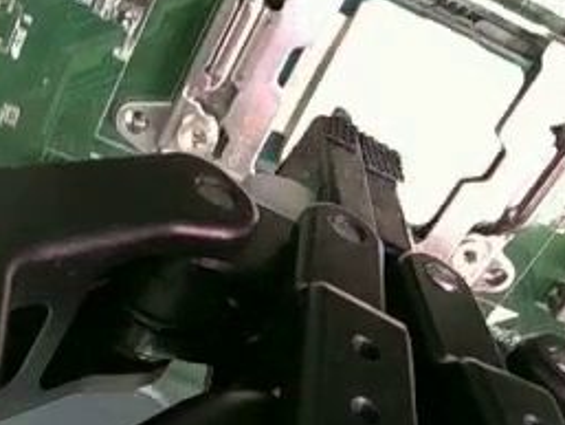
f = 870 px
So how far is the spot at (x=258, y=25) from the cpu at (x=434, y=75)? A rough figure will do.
4 centimeters
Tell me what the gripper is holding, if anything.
The gripper doesn't appear to be holding anything.
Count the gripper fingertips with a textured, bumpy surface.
There are two textured fingertips.
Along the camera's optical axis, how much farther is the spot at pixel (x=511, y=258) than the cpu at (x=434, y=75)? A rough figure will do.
3 centimeters
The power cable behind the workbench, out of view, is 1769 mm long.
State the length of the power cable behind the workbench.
The power cable is 1769 mm long.
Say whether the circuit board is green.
Yes, the circuit board is green.
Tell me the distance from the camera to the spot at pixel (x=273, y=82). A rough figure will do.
18 centimeters
